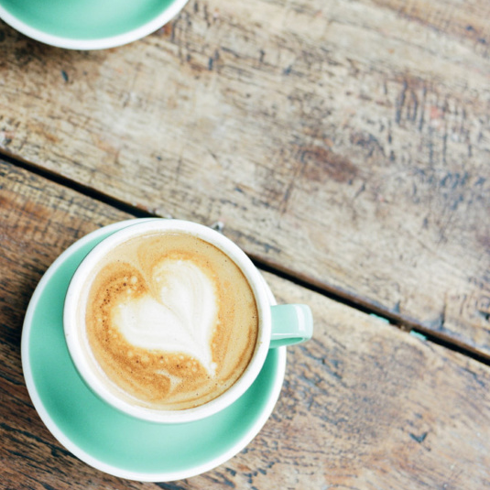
The width across the mint green saucer at 114,426 works out to 0.133 m.
The width across the cup of coffee at 174,321 works out to 0.104 m.
From the lens, the cup of coffee at 174,321 is about 0.443 m away.
Seen from the camera, the mint green saucer at 114,426 lies at a depth of 0.459 m.
